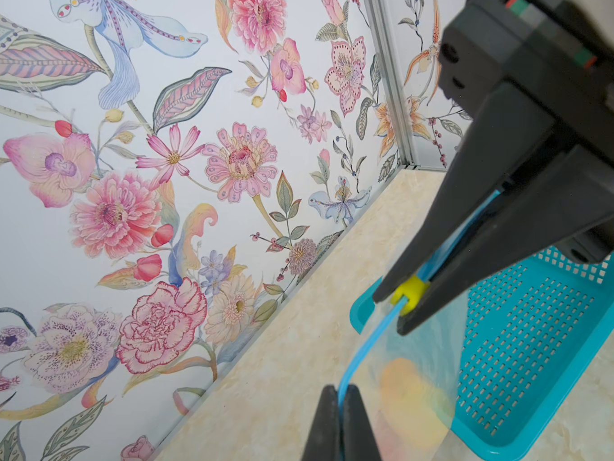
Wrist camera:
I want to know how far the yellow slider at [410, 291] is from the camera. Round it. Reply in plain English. The depth of the yellow slider at [410, 291] is 11cm.
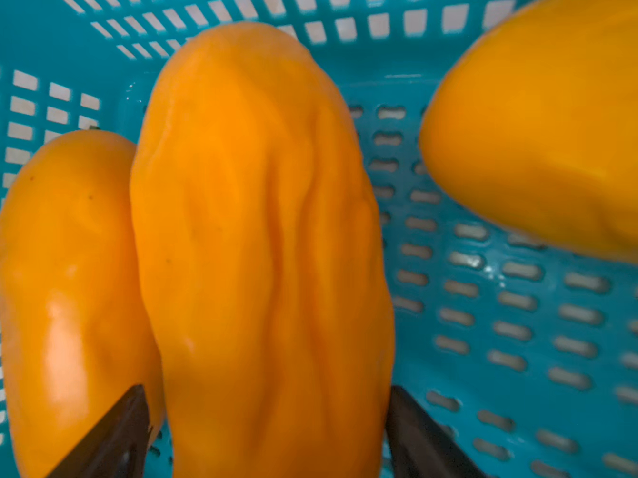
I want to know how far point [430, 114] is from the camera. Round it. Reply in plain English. The depth of point [430, 114] is 8cm.
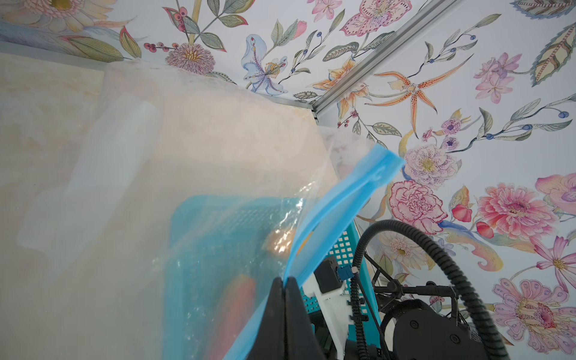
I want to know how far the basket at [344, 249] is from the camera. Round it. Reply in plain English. The depth of the basket at [344, 249] is 42cm.
